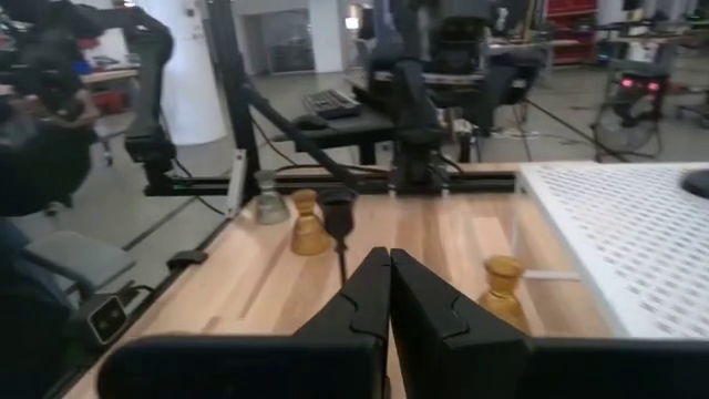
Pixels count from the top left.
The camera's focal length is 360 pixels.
quick q: pixel 248,200 under 300mm from the cam? -> No
Guess how far pixel 236,233 is from the lens. Reply in plain English. -> It's roughly 648mm from the lens.
is the camera less than 200mm away from pixel 489,268 -> No
How far into the scene is pixel 409,283, counting from the camera? Reply in plain English. -> About 81mm.
Check whether pixel 528,118 lies at a greater depth than pixel 108,198. -> Yes
